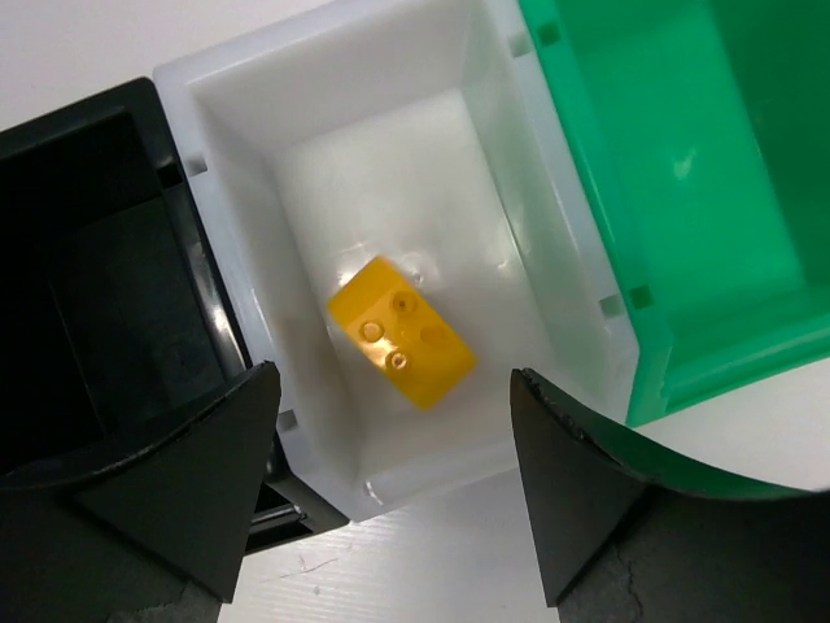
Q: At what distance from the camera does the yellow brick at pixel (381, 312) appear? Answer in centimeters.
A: Around 22 centimeters
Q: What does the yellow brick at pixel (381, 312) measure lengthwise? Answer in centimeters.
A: Around 7 centimeters
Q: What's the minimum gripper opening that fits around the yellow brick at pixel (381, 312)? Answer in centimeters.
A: Around 3 centimeters
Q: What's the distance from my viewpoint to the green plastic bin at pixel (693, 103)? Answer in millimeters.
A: Around 232 millimeters
